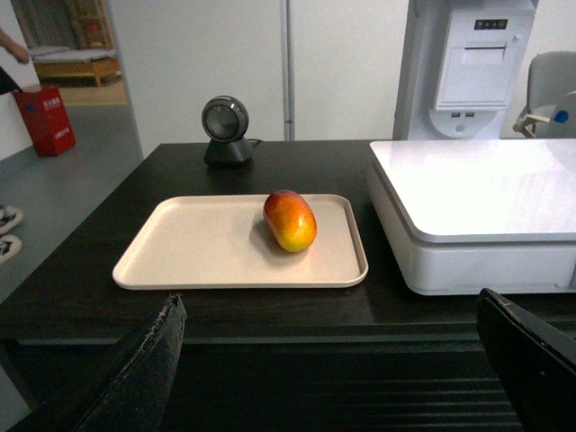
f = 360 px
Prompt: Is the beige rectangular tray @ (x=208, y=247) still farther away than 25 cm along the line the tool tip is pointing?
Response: yes

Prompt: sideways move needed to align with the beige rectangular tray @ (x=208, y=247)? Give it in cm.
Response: left by 12.6 cm

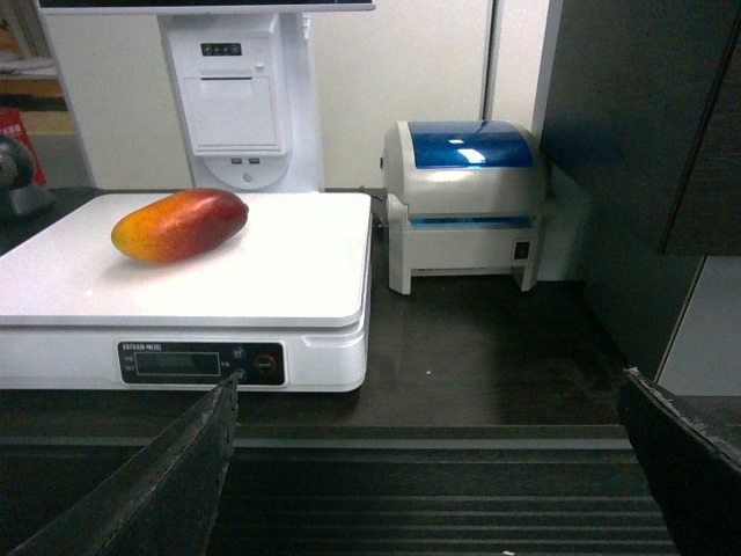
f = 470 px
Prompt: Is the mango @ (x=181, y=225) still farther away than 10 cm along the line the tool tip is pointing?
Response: yes

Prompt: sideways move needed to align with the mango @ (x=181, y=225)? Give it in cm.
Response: left by 18.4 cm

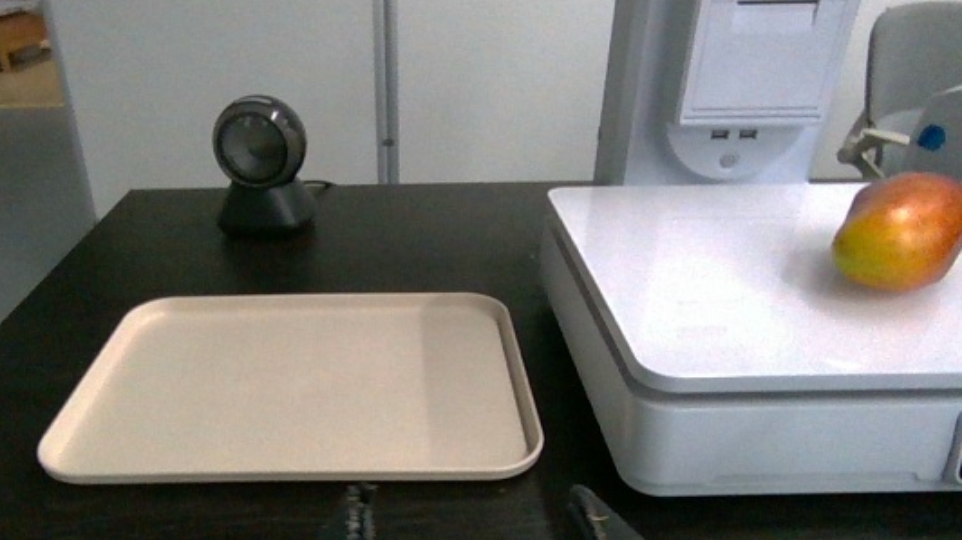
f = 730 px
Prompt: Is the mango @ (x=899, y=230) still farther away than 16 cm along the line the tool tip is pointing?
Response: yes

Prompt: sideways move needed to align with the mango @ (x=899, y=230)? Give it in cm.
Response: right by 26.4 cm

